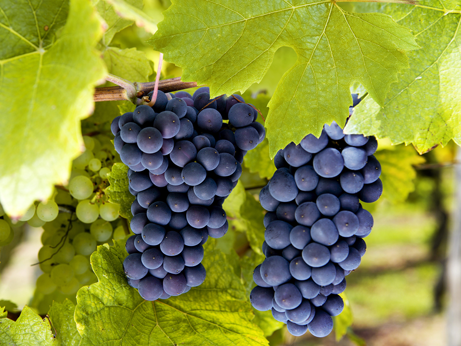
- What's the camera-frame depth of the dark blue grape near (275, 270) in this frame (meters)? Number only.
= 0.214
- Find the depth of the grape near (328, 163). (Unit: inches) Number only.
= 8.6
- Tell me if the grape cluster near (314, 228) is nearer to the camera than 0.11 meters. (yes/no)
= No
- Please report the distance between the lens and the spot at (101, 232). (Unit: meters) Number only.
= 0.267
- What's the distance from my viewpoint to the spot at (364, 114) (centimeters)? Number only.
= 22.2
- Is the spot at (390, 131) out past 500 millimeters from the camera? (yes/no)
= No
